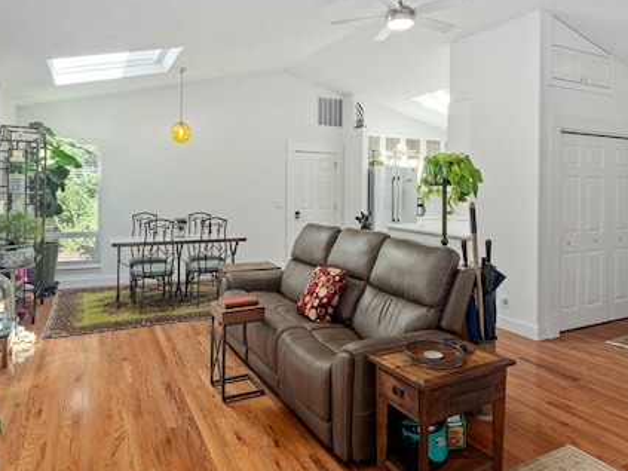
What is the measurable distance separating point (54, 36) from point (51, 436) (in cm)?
298

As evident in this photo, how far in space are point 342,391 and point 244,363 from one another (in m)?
1.61

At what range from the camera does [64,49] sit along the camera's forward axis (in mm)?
3841

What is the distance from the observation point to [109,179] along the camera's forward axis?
634 cm

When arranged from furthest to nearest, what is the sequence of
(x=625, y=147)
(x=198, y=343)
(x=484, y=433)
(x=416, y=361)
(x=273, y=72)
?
1. (x=273, y=72)
2. (x=625, y=147)
3. (x=198, y=343)
4. (x=484, y=433)
5. (x=416, y=361)

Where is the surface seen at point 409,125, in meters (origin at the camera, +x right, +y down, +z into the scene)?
(1.73, -2.02, 8.22)

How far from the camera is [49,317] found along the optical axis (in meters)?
4.76

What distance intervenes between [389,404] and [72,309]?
432cm

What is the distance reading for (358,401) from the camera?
2.20m

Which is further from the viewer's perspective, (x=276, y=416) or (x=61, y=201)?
(x=61, y=201)

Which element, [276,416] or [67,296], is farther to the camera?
[67,296]

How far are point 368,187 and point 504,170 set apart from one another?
10.7ft

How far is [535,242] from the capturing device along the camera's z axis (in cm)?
430

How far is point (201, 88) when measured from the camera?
22.3ft

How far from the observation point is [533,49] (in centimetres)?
424

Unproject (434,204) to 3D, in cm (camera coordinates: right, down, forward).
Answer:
(186, -49, 700)

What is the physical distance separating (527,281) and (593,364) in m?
0.92

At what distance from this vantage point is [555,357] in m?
3.88

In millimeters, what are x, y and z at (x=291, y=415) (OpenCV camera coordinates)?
(-146, 1129, 2803)

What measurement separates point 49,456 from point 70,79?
170 inches

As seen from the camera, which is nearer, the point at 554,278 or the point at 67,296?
the point at 554,278

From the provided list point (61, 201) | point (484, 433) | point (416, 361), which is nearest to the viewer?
point (416, 361)

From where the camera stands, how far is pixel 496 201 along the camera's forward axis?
4660 mm
